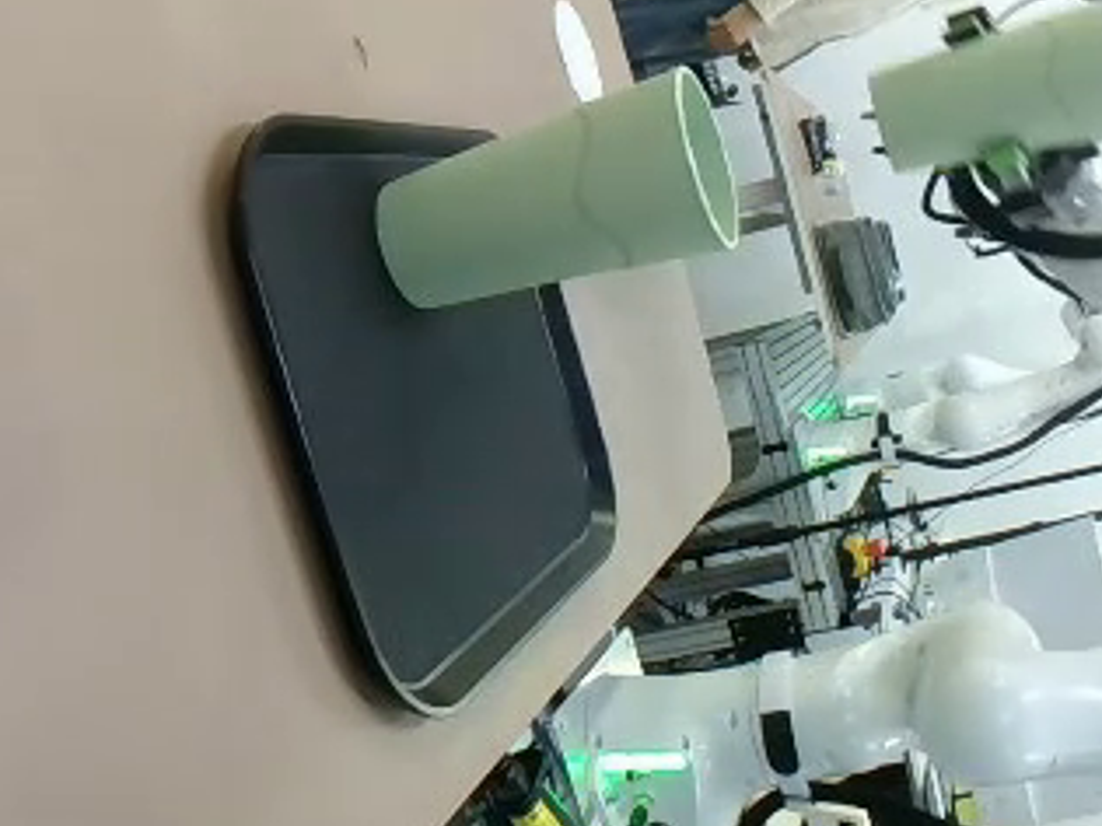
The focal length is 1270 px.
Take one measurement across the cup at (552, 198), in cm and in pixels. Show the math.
Physical span ~ 6.8 cm
Edge pixels: (530, 131), (578, 274)
Span in pixels = sqrt((578 - 530)**2 + (274 - 131)**2) = 151 px
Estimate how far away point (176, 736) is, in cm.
37.8
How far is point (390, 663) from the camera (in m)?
0.515
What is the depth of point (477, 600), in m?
0.621
